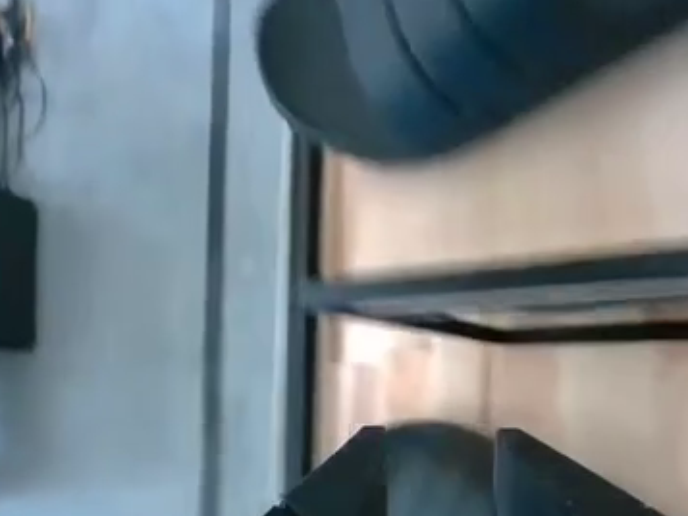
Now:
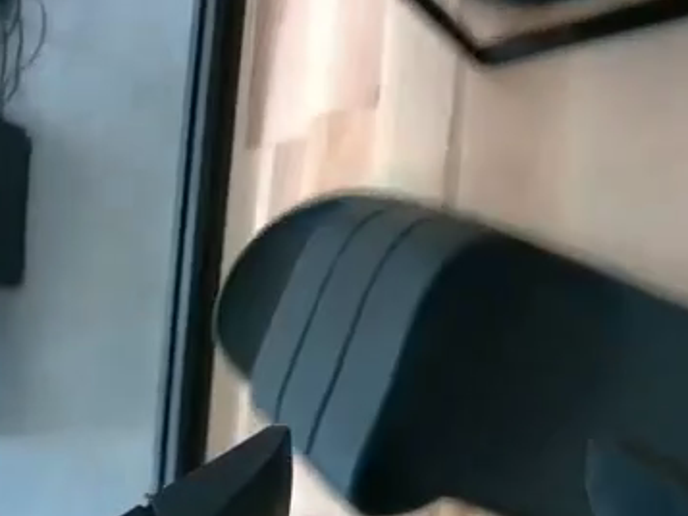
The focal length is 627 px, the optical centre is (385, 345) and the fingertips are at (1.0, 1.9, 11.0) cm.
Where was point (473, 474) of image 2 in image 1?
out of view
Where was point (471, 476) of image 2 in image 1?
out of view
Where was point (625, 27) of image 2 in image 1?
[593, 339]
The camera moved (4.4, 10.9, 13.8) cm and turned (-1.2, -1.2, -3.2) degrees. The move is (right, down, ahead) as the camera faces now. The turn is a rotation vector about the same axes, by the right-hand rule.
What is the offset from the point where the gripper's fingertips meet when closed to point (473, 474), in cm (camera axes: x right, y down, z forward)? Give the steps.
Same point in image 1: out of view, so can't triangulate
Estimated depth ≈ 21.9 cm
Right of the camera = (x - centre x) × depth / focal length = (473 - 385) × 21.9 / 627 = 3.1 cm
Down from the camera = (y - centre y) × depth / focal length = (474 - 345) × 21.9 / 627 = 4.5 cm
From the fingertips = (right, down, depth) - fingertips = (3.1, 4.5, 21.9) - (1.0, 1.9, 11.0) = (2.1, 2.6, 10.9) cm
Between the fingers? no
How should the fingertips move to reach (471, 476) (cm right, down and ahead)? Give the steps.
Same point in image 1: out of view, so can't triangulate
Estimated depth ≈ 21.9 cm
Right of the camera = (x - centre x) × depth / focal length = (471 - 385) × 21.9 / 627 = 3.0 cm
Down from the camera = (y - centre y) × depth / focal length = (476 - 345) × 21.9 / 627 = 4.6 cm
From the fingertips = (right, down, depth) - fingertips = (3.0, 4.6, 21.9) - (1.0, 1.9, 11.0) = (2.0, 2.7, 10.9) cm
Between the fingers? no
